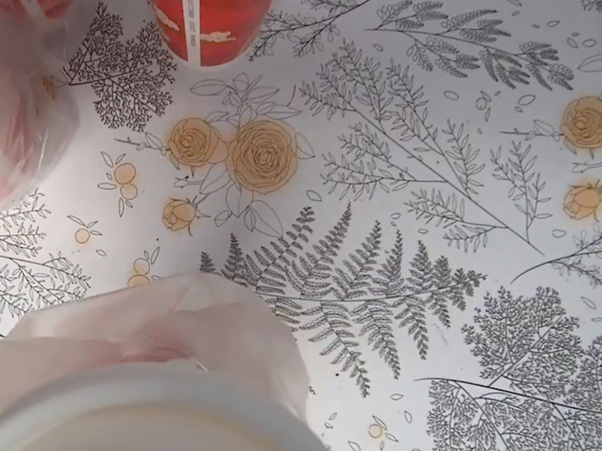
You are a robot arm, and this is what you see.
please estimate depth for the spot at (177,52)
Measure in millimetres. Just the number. 309
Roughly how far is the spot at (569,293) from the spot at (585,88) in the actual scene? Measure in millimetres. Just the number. 105
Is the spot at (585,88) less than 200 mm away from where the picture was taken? Nope
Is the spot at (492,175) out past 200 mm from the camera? Yep
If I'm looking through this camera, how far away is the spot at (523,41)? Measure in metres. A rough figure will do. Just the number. 0.36
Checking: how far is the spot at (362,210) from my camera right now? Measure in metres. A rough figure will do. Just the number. 0.34
